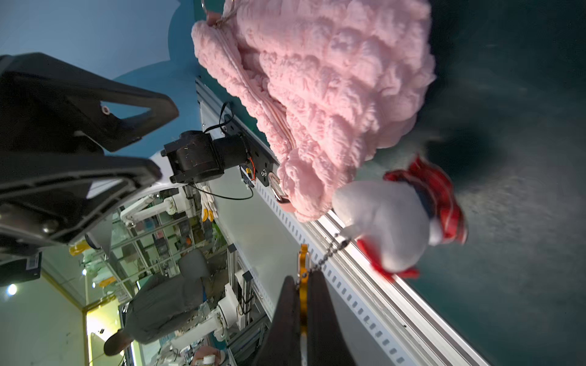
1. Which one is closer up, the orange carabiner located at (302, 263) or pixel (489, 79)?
It looks like the orange carabiner located at (302, 263) is nearer.
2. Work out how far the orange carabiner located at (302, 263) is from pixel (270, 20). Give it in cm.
~18.5 centimetres
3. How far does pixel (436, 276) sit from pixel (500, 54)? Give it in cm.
I'd say 18.2 centimetres.
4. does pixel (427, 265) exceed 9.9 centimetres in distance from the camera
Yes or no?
yes
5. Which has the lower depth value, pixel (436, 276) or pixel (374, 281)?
The nearer one is pixel (436, 276).
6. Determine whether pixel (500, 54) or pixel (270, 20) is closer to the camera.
Pixel (500, 54) is closer to the camera.
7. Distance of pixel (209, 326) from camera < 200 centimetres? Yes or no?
yes
